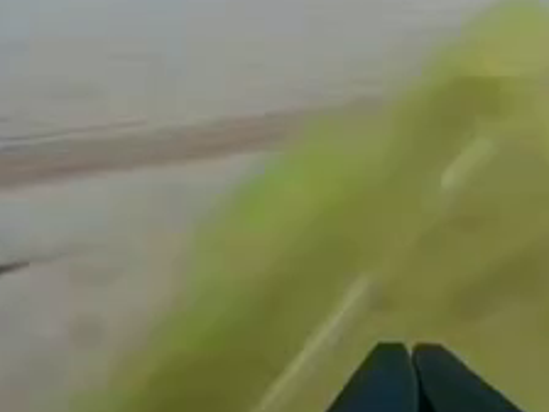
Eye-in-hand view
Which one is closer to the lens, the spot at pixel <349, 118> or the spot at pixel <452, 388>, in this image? the spot at pixel <452, 388>
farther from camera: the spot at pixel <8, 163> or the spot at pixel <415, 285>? the spot at pixel <415, 285>
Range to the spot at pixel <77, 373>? 4 inches
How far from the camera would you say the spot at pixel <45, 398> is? 4 inches
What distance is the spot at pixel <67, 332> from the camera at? 4 inches
